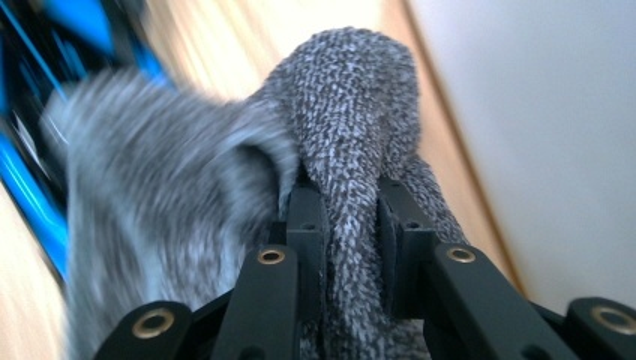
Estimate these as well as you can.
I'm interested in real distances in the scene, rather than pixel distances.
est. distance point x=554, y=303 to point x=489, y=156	6.2 centimetres
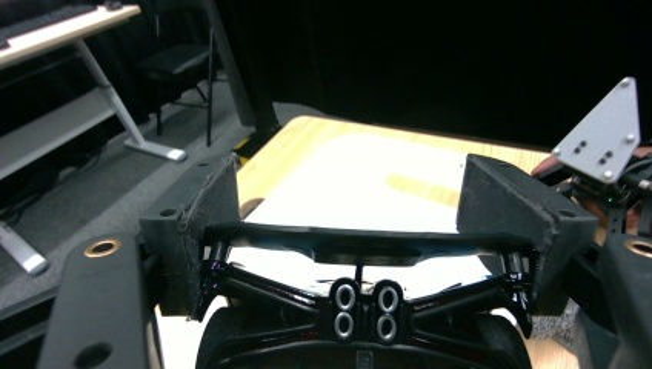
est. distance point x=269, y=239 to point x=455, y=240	4.5 centimetres
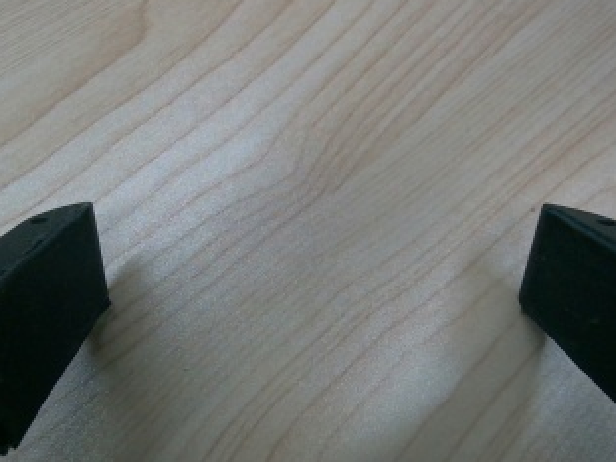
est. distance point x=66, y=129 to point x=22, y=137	1.1 centimetres
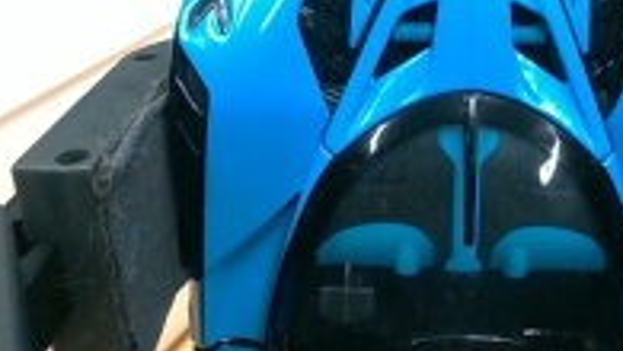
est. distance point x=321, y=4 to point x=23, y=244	4.2 centimetres
